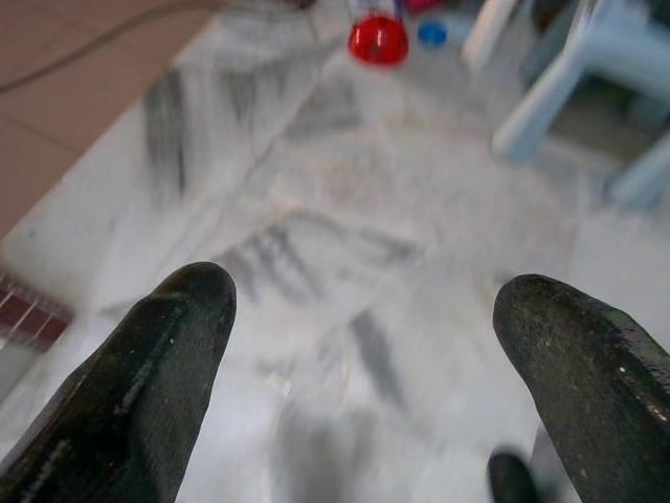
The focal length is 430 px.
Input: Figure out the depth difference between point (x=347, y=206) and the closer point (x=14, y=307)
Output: Around 266mm, I think.
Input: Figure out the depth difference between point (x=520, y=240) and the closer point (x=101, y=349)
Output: Around 790mm, I think.
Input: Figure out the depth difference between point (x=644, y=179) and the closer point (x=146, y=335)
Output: Around 762mm, I think.
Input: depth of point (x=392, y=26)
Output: Roughly 970mm from the viewpoint.
